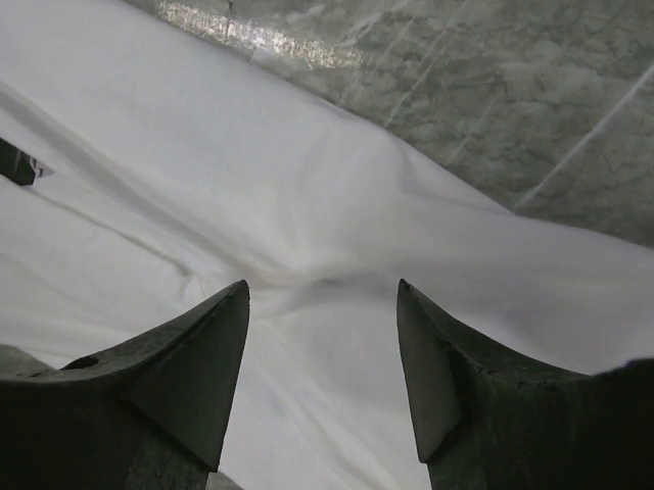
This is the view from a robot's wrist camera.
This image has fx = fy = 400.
Is the surface at (x=424, y=431) in excess of 20cm from the lens? Return JSON. Answer: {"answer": false}
Which one is deeper in the image, the surface at (x=216, y=297) or the surface at (x=478, y=167)? Return JSON. Answer: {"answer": "surface at (x=478, y=167)"}
Who is nearer to the camera, the surface at (x=619, y=115) or the surface at (x=472, y=331)? Return JSON. Answer: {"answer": "surface at (x=472, y=331)"}
Could you check which is nearer to the camera, the surface at (x=108, y=458) or the surface at (x=155, y=236)? Return JSON. Answer: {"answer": "surface at (x=108, y=458)"}
